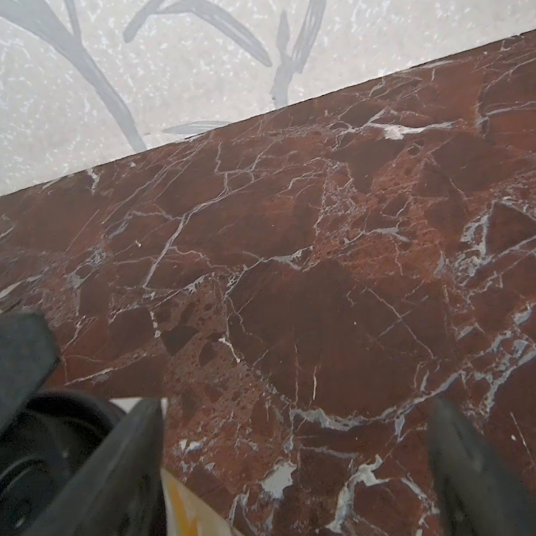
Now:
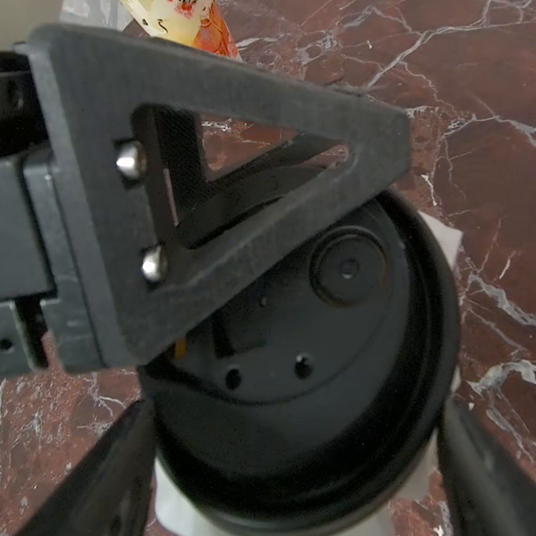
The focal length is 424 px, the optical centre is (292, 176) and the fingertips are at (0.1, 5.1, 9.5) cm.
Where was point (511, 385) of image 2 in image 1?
[360, 500]
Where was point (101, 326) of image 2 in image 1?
out of view
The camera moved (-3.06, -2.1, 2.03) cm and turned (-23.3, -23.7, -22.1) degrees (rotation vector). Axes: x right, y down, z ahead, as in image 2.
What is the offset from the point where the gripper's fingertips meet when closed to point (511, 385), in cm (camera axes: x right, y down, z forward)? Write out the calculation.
Same point in image 1: (360, 500)
Lens distortion: small, but non-square pixels can throw off triangulation
Estimated depth ≈ 23.3 cm
Right of the camera ≈ 12.1 cm
Down from the camera ≈ 10.7 cm
Offset = (right, down, depth) − fingertips = (12.1, 10.7, 23.3) − (0.1, 5.1, 9.5) = (12.0, 5.6, 13.8) cm
Would the fingertips close on that exact spot? no
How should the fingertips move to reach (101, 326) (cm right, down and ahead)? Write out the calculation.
Same point in image 1: out of view, so can't triangulate
Estimated depth ≈ 8.3 cm
Right of the camera ≈ -3.8 cm
Down from the camera ≈ 2.7 cm
Offset = (right, down, depth) − fingertips = (-3.8, 2.7, 8.3) − (0.1, 5.1, 9.5) = (-3.9, -2.4, -1.2) cm
Would the fingertips close on that exact spot? no
